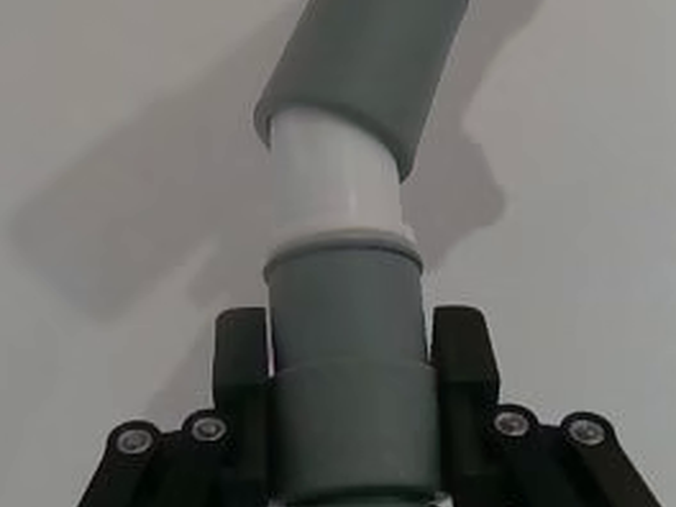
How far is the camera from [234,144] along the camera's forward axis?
30.3 cm

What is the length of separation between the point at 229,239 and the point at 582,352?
0.102 m

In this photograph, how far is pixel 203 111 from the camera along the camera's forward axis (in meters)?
0.310

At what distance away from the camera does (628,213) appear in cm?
28.8

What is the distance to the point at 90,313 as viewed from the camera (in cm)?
27.3

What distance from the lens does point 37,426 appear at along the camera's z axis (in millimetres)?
256

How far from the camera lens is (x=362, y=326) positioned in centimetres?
14.5

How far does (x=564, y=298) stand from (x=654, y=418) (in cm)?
3.9

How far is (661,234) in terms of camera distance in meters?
0.285

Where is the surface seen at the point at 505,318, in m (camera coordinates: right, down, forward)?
(0.045, 0.017, 0.270)

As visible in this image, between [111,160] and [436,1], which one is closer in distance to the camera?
[436,1]

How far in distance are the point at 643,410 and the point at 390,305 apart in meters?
0.134

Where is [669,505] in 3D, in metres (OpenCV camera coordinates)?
(0.080, 0.061, 0.246)

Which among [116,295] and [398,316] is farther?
[116,295]

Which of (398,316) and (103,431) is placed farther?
(103,431)

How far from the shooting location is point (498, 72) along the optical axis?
314 mm

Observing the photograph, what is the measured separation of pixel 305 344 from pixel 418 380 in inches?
0.66
